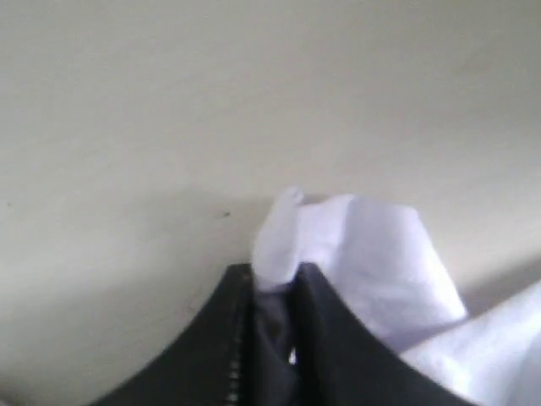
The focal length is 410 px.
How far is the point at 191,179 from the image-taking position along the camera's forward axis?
0.428 ft

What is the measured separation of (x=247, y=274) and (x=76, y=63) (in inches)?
3.26

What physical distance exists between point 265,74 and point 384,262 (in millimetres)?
71

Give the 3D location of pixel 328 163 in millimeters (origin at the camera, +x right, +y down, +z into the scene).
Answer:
(19, -6, 132)

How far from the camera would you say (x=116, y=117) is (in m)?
0.129

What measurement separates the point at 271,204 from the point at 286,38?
0.171 feet

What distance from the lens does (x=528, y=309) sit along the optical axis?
138mm

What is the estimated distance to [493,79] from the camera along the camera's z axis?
133mm

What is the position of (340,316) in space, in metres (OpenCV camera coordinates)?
(0.015, 0.028, 0.087)

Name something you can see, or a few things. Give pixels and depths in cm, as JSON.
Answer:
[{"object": "white cloth", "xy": [283, 245], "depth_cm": 12.8}]

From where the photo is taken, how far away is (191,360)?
2.81 inches

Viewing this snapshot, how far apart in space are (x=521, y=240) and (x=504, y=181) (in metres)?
0.020

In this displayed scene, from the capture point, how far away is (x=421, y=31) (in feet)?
0.434

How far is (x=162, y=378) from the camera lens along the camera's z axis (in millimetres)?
66

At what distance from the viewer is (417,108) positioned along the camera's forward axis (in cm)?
13.3
